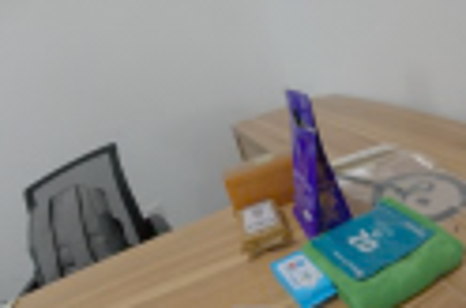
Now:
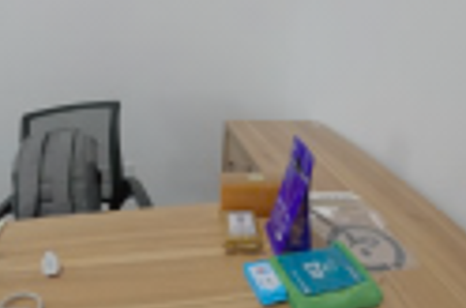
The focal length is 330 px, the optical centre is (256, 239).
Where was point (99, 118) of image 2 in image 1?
[99, 166]
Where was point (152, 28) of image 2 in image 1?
[126, 64]
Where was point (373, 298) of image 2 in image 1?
[453, 254]
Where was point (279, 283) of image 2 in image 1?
[321, 274]
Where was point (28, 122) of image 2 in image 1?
[31, 194]
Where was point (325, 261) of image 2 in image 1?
[374, 226]
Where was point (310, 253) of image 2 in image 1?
[352, 223]
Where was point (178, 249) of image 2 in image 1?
[191, 272]
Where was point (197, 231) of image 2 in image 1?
[212, 243]
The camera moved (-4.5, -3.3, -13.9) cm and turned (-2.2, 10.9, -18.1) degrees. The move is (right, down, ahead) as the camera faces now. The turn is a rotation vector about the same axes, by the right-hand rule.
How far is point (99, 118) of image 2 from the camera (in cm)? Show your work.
Same point in image 1: (99, 166)
Lens distortion: too large to triangulate
Depth by eye ≈ 103.6 cm
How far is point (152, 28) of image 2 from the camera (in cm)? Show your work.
Same point in image 1: (126, 64)
Lens distortion: too large to triangulate
Depth by eye ≈ 130.1 cm
